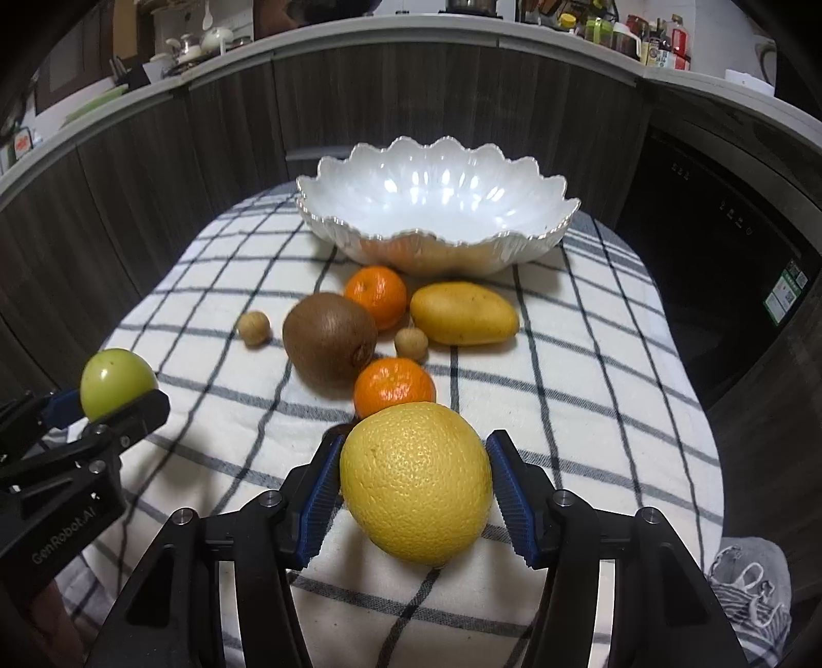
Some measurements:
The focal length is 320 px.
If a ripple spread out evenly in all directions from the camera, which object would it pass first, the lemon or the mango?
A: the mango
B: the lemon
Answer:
B
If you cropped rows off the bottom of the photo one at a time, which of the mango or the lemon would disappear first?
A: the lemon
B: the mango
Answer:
A
